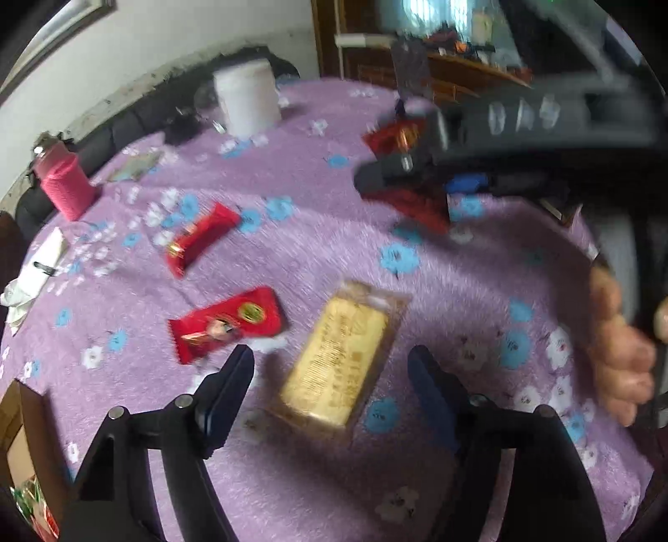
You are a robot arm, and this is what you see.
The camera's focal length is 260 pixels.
[request] How far does the yellow biscuit pack at (347, 334) lie from the point of view of this shot?
(1) 376mm (2) 127mm (3) 219mm
[reply] 2
[request] what depth is the purple flowered tablecloth at (439, 271) at
(1) 624mm (2) 230mm (3) 139mm (4) 378mm
[reply] 3
[request] What depth would a depth sensor at the camera report for pixel (307, 125)?
(1) 310mm (2) 197mm
[reply] 1
[request] Judging by depth only, is pixel (302, 298) nearer to the viewer than pixel (375, 485)?
(1) No (2) Yes
[reply] 1
[request] Which of pixel (305, 447) and pixel (411, 281) is at the front, depth-wise?
(1) pixel (411, 281) (2) pixel (305, 447)
[reply] 2
